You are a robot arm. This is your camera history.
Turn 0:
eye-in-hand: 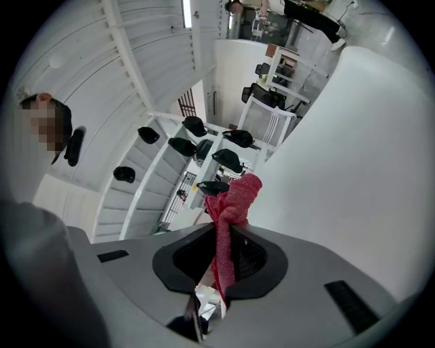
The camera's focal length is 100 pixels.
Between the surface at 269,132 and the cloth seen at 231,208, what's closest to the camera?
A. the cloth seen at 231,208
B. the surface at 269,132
A
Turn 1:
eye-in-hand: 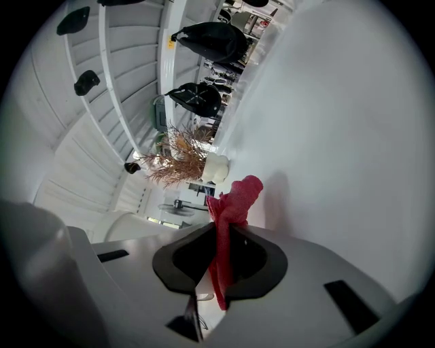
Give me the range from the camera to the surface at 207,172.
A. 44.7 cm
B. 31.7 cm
B
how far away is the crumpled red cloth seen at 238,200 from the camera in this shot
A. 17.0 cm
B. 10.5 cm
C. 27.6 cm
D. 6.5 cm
B
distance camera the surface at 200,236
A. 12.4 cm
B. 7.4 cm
B
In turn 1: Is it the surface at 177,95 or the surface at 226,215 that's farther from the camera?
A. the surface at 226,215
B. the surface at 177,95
B
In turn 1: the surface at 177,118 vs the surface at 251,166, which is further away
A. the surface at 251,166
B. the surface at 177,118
B
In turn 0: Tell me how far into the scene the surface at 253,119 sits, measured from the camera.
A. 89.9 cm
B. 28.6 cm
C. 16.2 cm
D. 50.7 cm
A
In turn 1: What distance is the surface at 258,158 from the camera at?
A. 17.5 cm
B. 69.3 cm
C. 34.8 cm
A
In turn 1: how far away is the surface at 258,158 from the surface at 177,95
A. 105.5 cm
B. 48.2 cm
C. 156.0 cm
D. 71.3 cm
B
